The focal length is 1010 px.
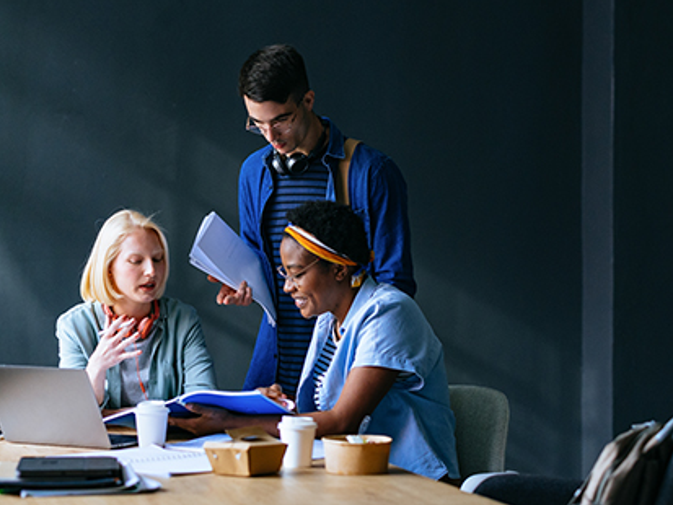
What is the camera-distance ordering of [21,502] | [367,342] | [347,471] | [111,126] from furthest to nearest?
[111,126], [367,342], [347,471], [21,502]

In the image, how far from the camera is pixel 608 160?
4242 millimetres

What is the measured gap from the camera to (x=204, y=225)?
96.7 inches

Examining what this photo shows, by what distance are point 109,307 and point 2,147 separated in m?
1.36

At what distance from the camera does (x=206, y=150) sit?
4.05 m

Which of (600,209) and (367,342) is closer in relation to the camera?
(367,342)

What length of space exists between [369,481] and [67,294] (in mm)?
2438

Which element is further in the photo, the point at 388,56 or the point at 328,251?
the point at 388,56

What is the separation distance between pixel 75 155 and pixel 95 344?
53.4 inches

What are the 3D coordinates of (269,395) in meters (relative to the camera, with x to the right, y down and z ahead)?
(-0.15, 0.33, 2.34)

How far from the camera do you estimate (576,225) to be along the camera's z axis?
174 inches

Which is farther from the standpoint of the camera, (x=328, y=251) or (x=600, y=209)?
(x=600, y=209)

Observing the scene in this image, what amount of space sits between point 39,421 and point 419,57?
2609 mm

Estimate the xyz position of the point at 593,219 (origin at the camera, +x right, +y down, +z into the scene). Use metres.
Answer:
(1.08, -0.14, 4.34)

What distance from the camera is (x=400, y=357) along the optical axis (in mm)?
2156

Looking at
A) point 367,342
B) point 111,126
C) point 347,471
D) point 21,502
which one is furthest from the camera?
point 111,126

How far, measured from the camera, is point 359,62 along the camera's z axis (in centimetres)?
419

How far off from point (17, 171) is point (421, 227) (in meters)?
1.64

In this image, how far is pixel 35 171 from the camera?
3.90 m

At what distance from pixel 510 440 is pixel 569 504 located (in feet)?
8.19

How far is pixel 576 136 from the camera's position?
14.4 feet

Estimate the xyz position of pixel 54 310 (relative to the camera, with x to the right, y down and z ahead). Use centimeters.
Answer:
(-110, 23, 392)

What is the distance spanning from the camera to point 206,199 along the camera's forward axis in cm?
406
